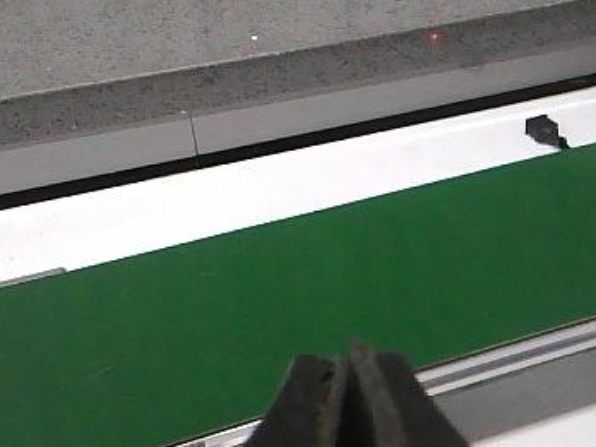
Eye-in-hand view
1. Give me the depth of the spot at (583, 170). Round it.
roughly 56 centimeters
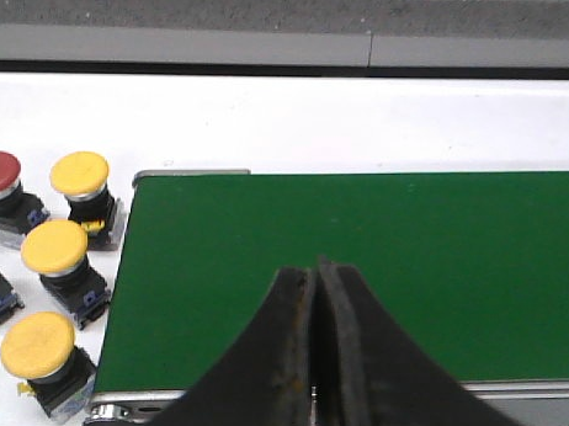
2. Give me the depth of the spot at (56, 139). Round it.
roughly 54 centimeters
